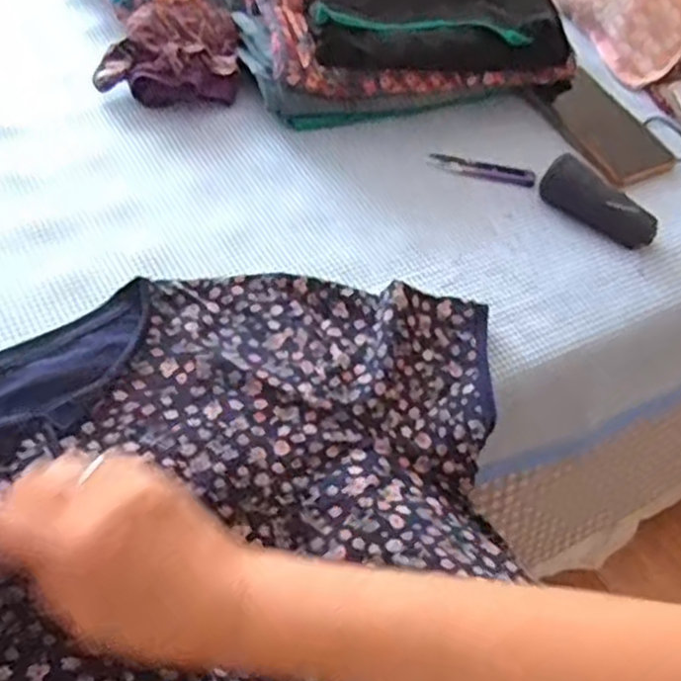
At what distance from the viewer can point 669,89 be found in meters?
0.831

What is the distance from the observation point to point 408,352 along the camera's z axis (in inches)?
22.49

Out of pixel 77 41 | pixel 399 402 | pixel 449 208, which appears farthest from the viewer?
pixel 77 41

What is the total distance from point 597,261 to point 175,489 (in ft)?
1.478

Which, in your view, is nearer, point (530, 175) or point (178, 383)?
point (178, 383)

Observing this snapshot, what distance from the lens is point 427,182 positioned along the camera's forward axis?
0.718 meters

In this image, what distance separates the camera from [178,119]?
73.6 cm

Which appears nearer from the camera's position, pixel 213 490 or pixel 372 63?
pixel 213 490

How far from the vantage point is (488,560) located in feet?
1.605

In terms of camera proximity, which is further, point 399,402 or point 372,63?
point 372,63

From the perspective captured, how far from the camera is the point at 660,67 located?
84.0 centimetres

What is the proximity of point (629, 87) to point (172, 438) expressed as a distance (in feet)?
2.092

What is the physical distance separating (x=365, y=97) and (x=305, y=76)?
5.9cm

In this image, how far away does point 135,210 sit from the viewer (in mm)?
654

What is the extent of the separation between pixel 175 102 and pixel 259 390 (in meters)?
0.343

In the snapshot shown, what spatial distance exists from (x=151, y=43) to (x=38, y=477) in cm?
52.3

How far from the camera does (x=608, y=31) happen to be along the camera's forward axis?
87.7 cm

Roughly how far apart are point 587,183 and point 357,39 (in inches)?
9.58

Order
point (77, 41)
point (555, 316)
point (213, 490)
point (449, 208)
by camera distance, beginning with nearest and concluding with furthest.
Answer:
point (213, 490) < point (555, 316) < point (449, 208) < point (77, 41)

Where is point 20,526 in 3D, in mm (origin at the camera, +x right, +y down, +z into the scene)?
(-136, 79, 319)

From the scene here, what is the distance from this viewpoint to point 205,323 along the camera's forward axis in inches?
22.65

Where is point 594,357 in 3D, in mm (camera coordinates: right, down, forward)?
(213, 15, 641)

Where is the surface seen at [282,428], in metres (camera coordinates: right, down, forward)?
(-0.040, 0.061, 0.527)
